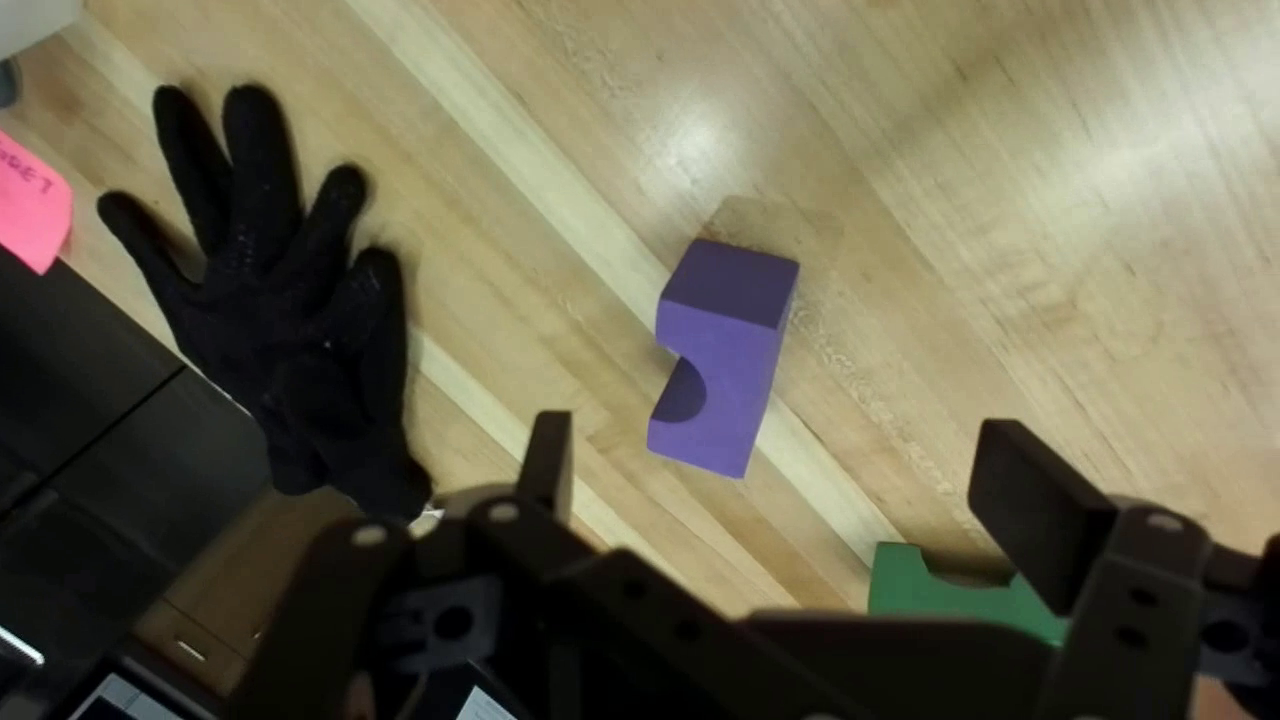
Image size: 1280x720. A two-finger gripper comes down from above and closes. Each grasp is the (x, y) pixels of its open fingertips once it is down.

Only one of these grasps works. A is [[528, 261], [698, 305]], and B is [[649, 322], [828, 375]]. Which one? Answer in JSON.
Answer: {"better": "B", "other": "finger_hits_object"}

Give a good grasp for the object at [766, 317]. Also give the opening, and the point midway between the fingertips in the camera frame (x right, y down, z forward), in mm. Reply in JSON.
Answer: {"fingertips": [[633, 327], [837, 370]], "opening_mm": 78, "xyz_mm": [33, -5, 269]}

